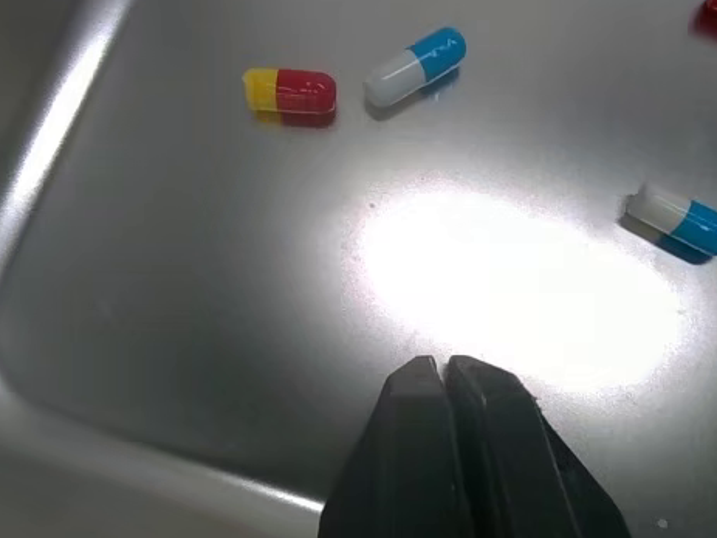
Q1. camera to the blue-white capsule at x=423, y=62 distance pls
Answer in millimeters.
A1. 114

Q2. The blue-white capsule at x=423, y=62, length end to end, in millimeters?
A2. 21

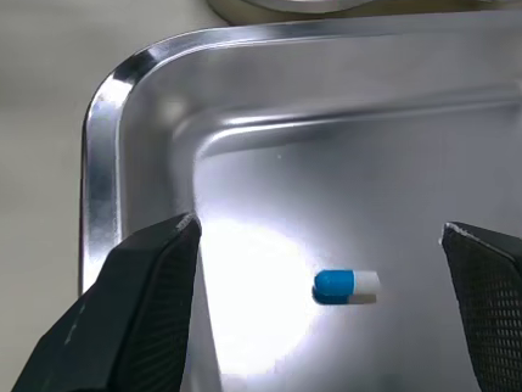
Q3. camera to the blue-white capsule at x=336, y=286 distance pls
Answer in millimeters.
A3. 144

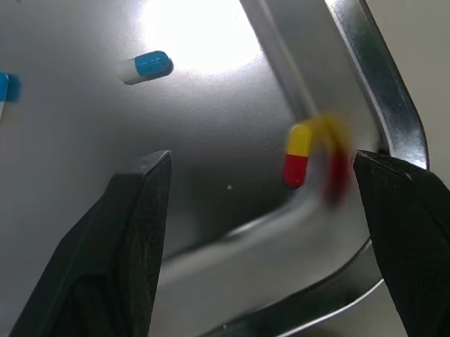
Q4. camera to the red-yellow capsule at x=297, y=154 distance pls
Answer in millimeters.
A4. 122

